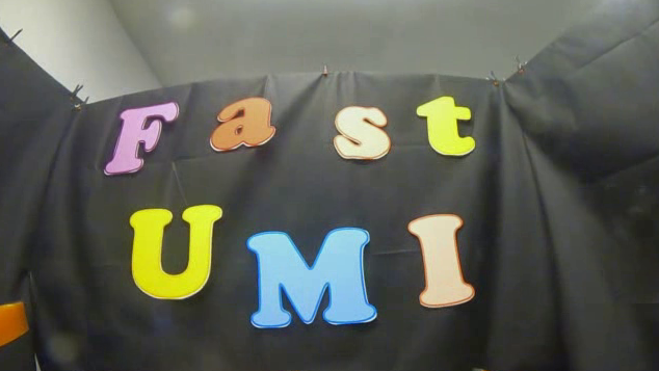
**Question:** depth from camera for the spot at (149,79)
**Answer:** 248.5 cm

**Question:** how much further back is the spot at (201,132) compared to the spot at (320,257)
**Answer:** 24.1 cm

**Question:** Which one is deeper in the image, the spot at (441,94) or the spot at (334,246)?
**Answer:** The spot at (441,94)

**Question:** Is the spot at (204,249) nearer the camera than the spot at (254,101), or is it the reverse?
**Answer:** The spot at (204,249)

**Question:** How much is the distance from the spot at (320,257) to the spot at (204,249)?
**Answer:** 37.1 cm

